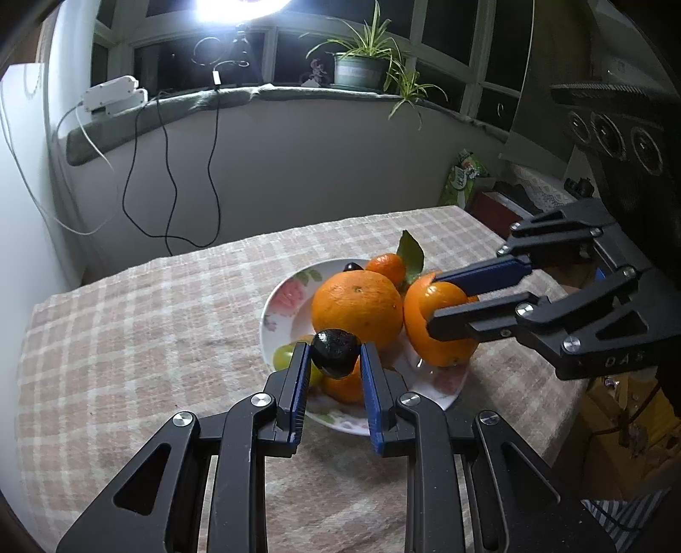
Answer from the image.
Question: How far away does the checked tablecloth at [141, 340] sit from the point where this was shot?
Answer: 198 mm

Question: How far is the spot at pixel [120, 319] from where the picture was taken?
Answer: 208 mm

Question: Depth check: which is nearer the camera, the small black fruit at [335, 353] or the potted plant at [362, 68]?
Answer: the small black fruit

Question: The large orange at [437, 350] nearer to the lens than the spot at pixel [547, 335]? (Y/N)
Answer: N

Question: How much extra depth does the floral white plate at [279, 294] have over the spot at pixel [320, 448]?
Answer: 65 mm

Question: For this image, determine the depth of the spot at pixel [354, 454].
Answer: 157 mm

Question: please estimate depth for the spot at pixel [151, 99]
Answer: 328 mm

